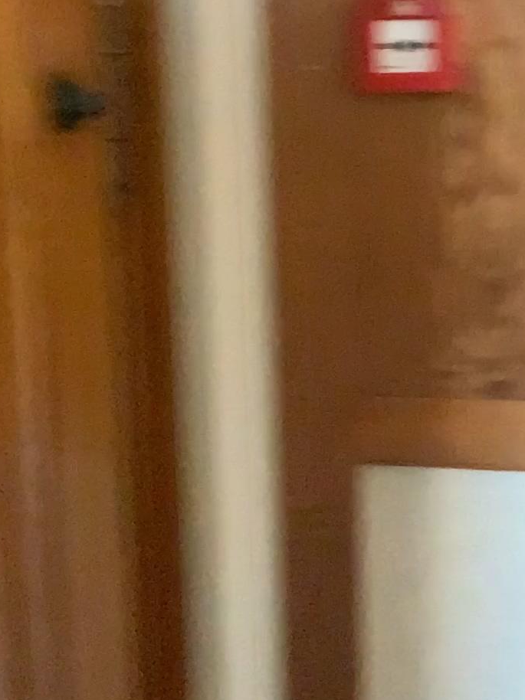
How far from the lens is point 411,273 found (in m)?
1.72

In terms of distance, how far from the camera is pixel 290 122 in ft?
5.58

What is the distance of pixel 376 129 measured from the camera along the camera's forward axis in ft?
5.50

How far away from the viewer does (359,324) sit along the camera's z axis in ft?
5.79

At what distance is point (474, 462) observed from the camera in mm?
1797

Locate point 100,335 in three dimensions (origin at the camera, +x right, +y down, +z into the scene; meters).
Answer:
(-0.19, -0.02, 1.46)

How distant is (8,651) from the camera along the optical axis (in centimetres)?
120

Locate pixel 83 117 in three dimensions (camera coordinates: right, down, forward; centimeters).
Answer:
(-19, -25, 131)

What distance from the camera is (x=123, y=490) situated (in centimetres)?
150

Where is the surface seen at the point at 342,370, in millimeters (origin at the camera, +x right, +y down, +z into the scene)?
(117, 29, 1791)

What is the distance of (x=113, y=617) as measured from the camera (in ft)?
4.78

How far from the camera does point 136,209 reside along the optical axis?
148cm
